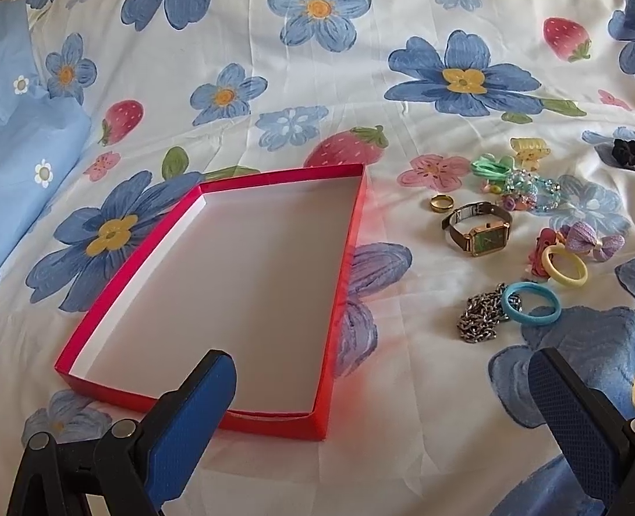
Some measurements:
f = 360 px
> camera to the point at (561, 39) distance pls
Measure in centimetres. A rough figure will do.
50 centimetres.
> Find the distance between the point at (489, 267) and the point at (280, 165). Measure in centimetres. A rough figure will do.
They're about 33 centimetres apart.
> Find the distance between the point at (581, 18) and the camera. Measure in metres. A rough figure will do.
Approximately 0.47 metres.
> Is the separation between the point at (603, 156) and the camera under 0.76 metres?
Yes
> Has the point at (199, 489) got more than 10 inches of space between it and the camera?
No
